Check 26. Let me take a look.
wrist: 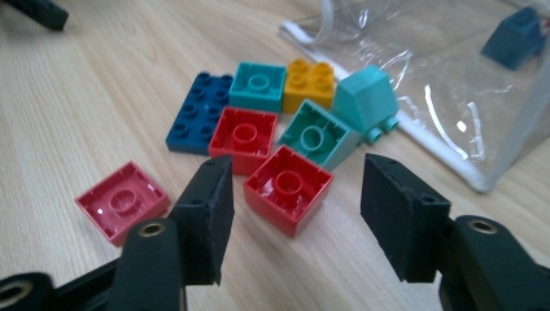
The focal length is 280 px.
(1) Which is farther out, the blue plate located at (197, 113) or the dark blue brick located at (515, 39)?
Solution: The dark blue brick is the farther one.
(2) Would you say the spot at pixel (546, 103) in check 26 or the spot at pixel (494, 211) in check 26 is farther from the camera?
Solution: I'd go with the spot at pixel (494, 211) in check 26.
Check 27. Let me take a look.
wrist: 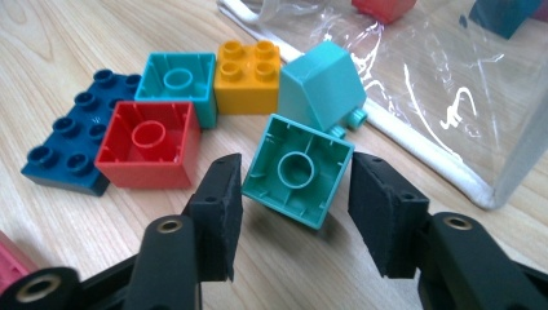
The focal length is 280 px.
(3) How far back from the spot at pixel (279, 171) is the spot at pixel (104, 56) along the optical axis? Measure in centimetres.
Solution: Estimated 8.1 centimeters.
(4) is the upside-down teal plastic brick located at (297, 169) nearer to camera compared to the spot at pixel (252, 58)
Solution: yes
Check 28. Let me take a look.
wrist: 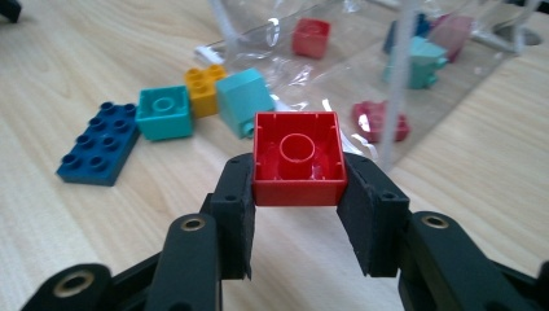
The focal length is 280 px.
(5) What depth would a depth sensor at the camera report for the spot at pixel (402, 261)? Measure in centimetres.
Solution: It's roughly 7.1 centimeters from the lens.
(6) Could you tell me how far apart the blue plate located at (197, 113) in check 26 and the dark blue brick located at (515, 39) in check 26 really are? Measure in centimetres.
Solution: 25.1 centimeters or so.
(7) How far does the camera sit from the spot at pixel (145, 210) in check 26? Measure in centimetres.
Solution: I'd estimate 13.3 centimeters.
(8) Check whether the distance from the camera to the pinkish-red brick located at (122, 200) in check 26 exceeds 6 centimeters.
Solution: yes
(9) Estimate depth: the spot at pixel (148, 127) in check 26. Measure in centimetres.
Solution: It's about 18.2 centimeters away.
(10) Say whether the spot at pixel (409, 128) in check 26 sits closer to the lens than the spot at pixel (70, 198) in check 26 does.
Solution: no
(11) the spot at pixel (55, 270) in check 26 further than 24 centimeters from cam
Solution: no
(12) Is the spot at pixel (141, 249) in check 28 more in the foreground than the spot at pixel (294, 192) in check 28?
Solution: no
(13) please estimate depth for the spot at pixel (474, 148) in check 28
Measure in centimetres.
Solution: Estimated at 20.0 centimeters.
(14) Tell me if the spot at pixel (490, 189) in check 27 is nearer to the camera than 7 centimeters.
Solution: no
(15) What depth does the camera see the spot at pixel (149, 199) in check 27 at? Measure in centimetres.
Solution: It's about 11.9 centimeters away.
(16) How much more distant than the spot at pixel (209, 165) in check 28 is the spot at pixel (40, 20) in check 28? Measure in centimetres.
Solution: Close to 11.6 centimeters.
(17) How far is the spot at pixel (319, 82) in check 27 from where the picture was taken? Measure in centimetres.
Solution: Depth: 11.7 centimeters.
